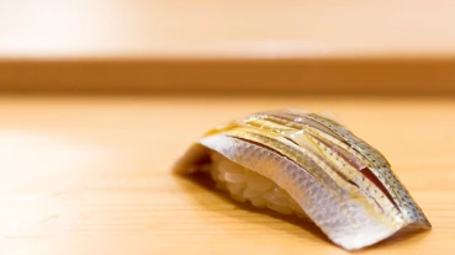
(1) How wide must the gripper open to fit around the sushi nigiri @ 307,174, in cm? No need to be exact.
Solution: 3 cm
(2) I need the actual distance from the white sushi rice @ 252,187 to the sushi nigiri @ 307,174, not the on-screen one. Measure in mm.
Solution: 20 mm
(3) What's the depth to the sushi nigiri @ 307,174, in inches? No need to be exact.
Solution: 15 in
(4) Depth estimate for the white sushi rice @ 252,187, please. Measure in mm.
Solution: 386 mm
